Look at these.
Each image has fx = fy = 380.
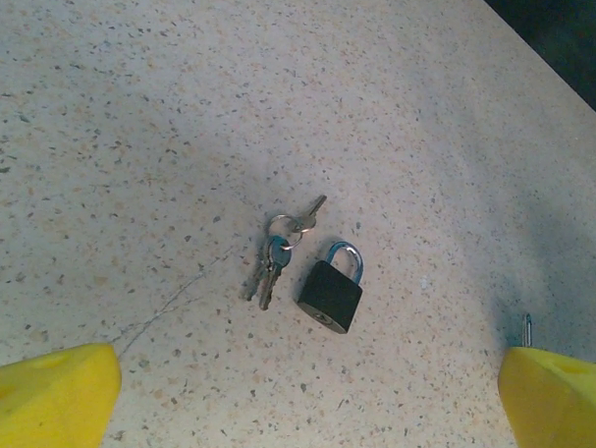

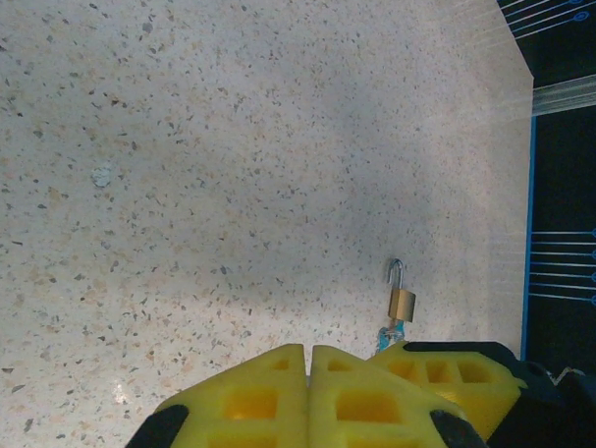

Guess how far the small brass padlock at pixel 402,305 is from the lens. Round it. 12 inches.
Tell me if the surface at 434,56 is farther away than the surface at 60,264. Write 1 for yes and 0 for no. 1
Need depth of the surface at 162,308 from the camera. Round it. 7 inches.
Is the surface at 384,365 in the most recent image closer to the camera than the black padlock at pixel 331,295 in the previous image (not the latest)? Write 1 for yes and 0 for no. 1
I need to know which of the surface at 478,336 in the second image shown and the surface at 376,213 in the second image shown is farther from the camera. The surface at 478,336 in the second image shown.
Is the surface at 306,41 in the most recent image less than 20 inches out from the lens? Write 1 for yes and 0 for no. 1
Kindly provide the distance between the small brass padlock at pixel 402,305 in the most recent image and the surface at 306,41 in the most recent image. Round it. 8 inches.
